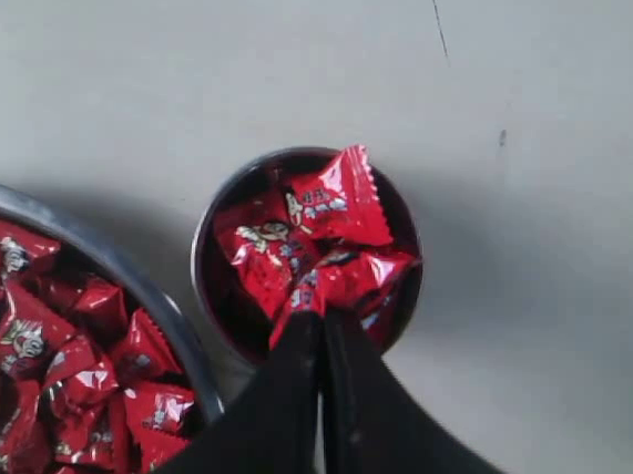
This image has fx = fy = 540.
Q: nearer the camera? point column 402, row 204 or point column 481, row 195
Answer in JSON.
A: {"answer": "point column 402, row 204"}
Q: Guess how far point column 588, row 277 is from the lens. Answer in mm. Answer in JSON.
A: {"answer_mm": 243}
Q: Distance of point column 588, row 277 relative to point column 492, row 187, in mm? Answer in JSON.
A: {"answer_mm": 58}
Q: How far does the camera sit from point column 198, row 408, in mm? Answer in JSON.
A: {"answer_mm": 208}
Q: I'd like the distance from the camera to point column 113, row 311. Answer in mm. Answer in JSON.
A: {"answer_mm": 212}
